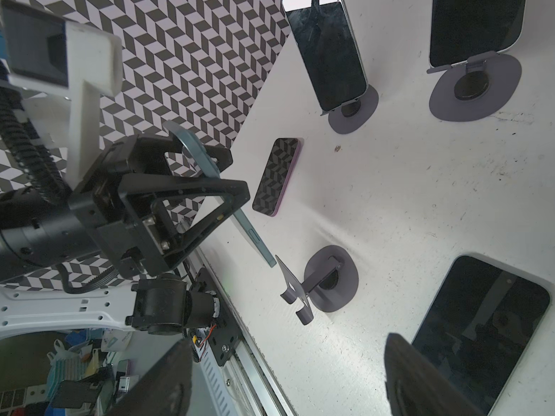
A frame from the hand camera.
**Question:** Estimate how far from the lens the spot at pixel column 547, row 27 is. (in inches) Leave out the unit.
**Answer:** 10.2

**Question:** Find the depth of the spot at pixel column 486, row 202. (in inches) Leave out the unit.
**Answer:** 9.5

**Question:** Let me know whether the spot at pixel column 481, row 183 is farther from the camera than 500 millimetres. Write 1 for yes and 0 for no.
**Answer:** 0

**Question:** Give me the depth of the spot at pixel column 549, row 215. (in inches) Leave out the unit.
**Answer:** 8.2

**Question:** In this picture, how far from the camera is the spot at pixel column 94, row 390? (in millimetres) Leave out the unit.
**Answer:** 624

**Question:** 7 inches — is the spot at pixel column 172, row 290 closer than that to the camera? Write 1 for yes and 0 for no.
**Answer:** 0

